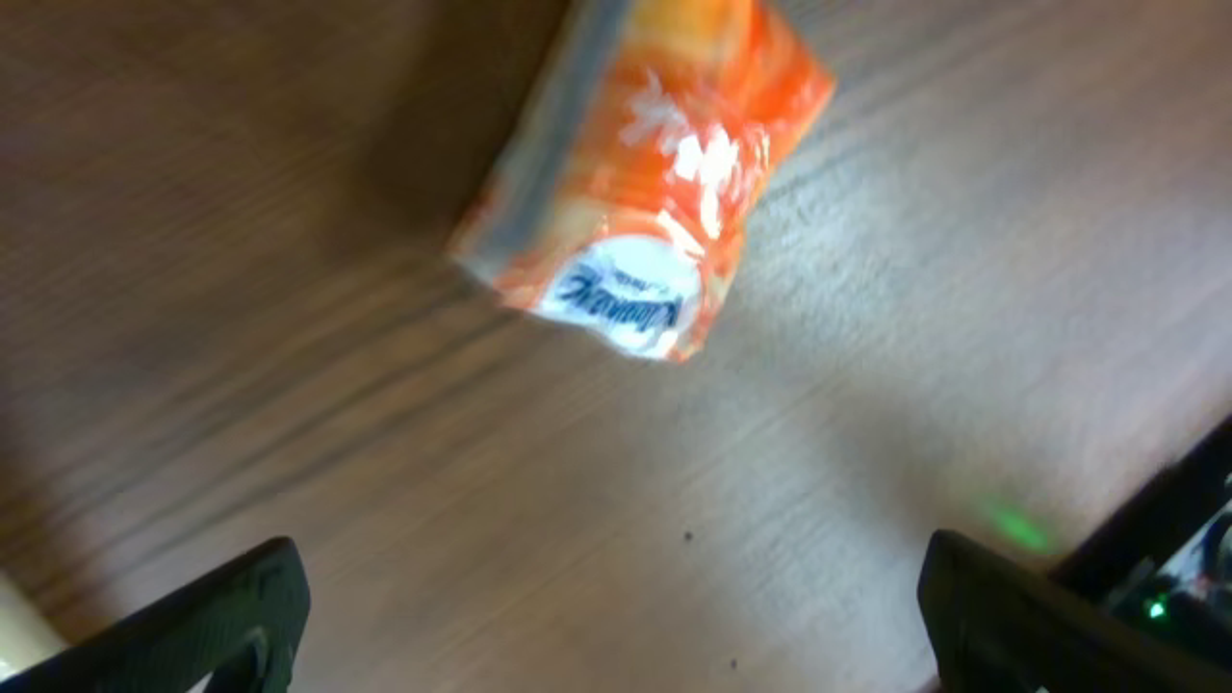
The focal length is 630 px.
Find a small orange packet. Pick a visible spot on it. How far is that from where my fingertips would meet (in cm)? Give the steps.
Where the fingertips would meet: at (611, 568), depth ≈ 9.5 cm
Small orange packet: at (686, 87), depth ≈ 11.2 cm
Forward = object depth - fingertip depth = 11.2 - 9.5 = 1.7 cm
Right of the fingertips ≈ 1.3 cm
Down from the fingertips ≈ -8.0 cm
Straight-line distance = √(forward² + right² + down²) = √(1.7² + 1.3² + (-8.0)²) = 8.3 cm
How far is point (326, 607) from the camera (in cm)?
15.5
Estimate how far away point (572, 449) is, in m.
0.171
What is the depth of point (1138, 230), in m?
0.264
